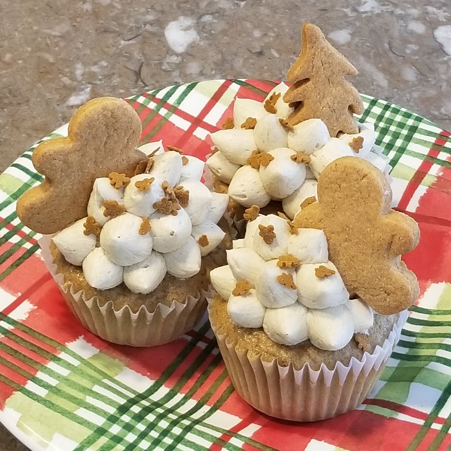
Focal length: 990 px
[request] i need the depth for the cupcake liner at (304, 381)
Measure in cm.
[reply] 36.3 cm
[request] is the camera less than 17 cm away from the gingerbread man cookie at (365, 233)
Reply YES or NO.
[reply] NO
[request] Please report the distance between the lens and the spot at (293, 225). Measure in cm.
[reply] 35.7 cm
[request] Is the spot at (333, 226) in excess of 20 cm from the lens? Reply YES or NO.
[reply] YES
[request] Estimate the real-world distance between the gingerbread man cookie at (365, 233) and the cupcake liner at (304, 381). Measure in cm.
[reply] 6.1 cm
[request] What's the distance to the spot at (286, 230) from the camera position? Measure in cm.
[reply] 35.6 cm
